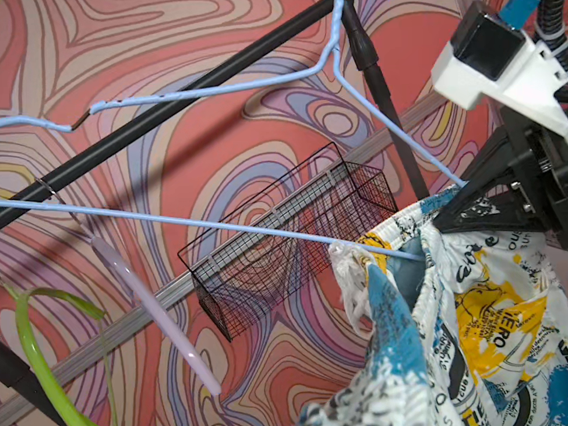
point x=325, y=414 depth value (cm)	8.3
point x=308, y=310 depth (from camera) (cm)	86.6
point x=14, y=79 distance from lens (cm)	67.1
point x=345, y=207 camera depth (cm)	85.4
